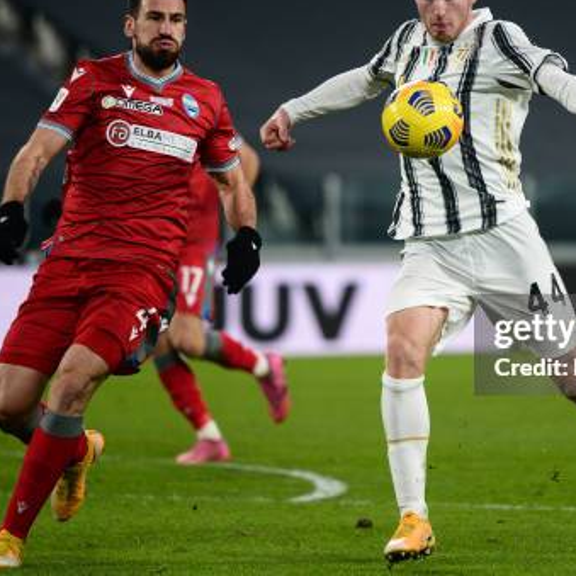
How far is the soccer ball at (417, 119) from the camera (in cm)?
1264.1
